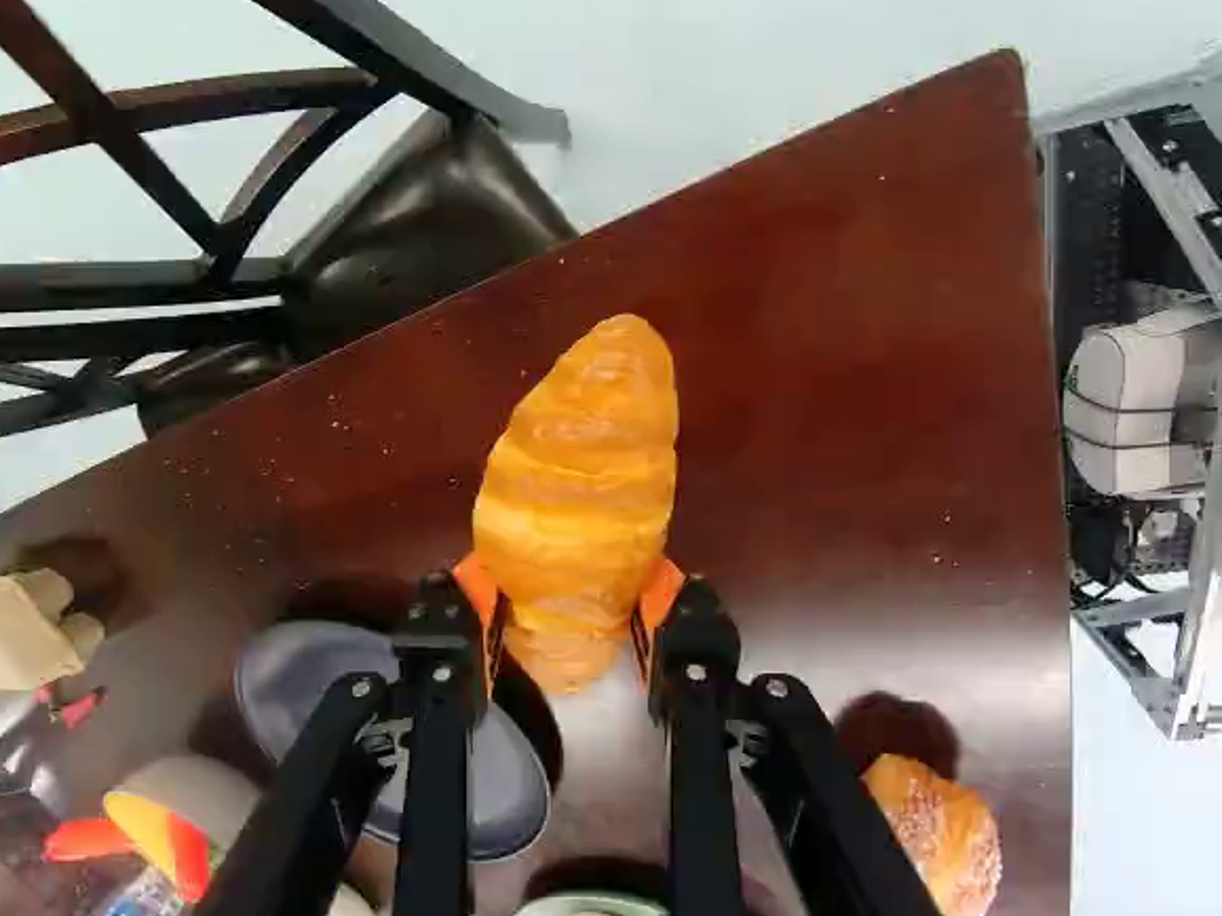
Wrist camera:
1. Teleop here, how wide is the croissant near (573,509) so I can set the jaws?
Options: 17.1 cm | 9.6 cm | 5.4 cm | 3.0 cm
5.4 cm
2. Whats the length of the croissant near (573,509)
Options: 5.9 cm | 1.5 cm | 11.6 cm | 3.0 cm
11.6 cm
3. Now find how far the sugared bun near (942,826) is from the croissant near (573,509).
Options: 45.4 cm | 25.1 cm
25.1 cm
